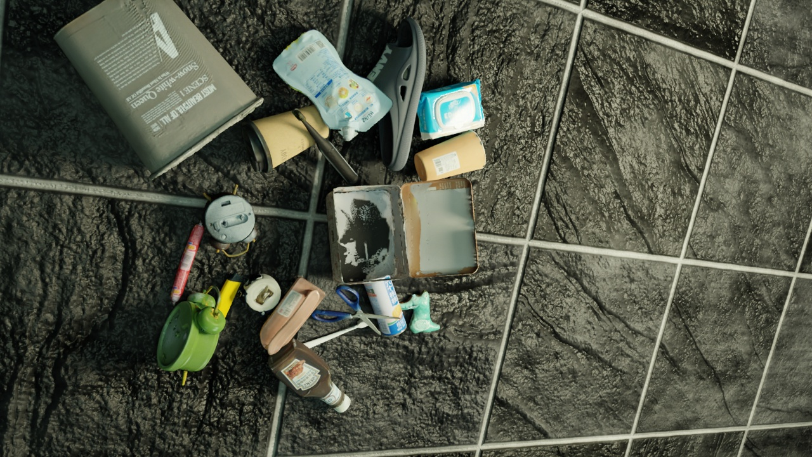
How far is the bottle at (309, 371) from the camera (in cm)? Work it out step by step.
Edges: (276, 353), (347, 410)
Actual span across the line of sight ≈ 17.6 cm
Apparent span = √((347 − 276)² + (410 − 353)²) = 91 px
Focal length ≈ 580 px
Depth = focal length × actual span / apparent span = 580 × 17.6 / 91 = 112.2 cm
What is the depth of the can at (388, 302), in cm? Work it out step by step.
Edges: (376, 279), (396, 335)
Actual span across the line of sight ≈ 11.7 cm
Apparent span = √((396 − 376)² + (335 − 279)²) = 59 px
Depth = focal length × actual span / apparent span = 580 × 11.7 / 59 = 115.0 cm
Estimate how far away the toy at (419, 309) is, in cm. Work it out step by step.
Edges: (413, 294), (426, 332)
Actual span across the line of sight ≈ 8.4 cm
Apparent span = √((426 − 413)² + (332 − 294)²) = 40 px
Depth = focal length × actual span / apparent span = 580 × 8.4 / 40 = 121.8 cm
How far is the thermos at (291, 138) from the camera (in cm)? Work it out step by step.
Edges: (250, 150), (329, 128)
Actual span across the line of sight ≈ 13.8 cm
Apparent span = √((329 − 250)² + (150 − 128)²) = 82 px
Depth = focal length × actual span / apparent span = 580 × 13.8 / 82 = 97.6 cm
